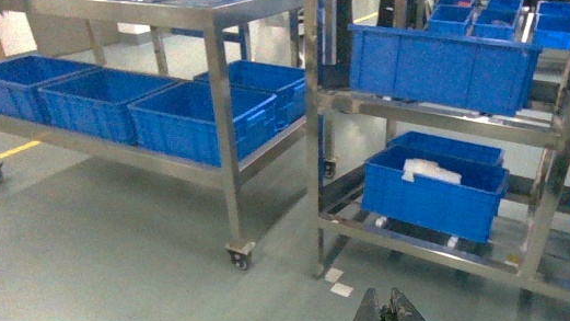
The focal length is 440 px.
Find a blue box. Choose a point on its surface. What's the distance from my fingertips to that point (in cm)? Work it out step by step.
Where the fingertips would meet: at (384, 297), depth ≈ 10.0 cm
Blue box: at (462, 209), depth ≈ 131.8 cm
Ahead = object depth - fingertip depth = 131.8 - 10.0 = 121.8 cm
Right of the fingertips ≈ 33.6 cm
Down from the fingertips ≈ 1.4 cm
Straight-line distance = √(ahead² + right² + down²) = √(121.8² + 33.6² + 1.4²) = 126.4 cm
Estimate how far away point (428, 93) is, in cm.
114.7
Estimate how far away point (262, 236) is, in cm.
178.8
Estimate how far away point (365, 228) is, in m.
1.395
